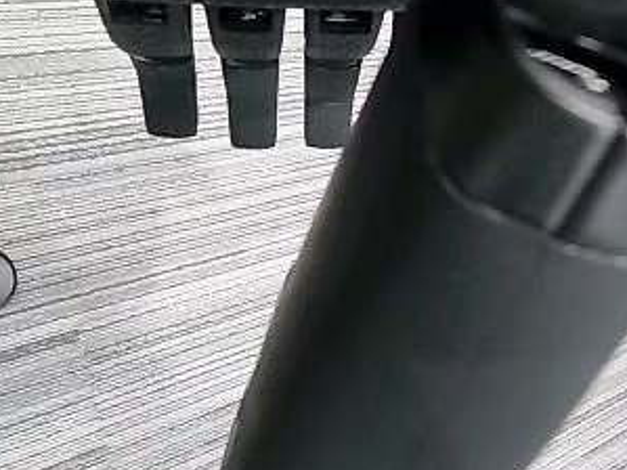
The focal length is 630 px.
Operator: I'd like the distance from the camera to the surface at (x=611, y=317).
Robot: 6.4 cm
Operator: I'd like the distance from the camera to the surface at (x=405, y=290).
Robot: 6.3 cm
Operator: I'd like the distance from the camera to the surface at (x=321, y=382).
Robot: 7.1 cm
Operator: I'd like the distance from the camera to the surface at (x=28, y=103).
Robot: 54.4 cm
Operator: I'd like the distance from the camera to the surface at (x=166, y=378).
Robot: 60.5 cm
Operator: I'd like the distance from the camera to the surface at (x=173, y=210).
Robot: 60.3 cm
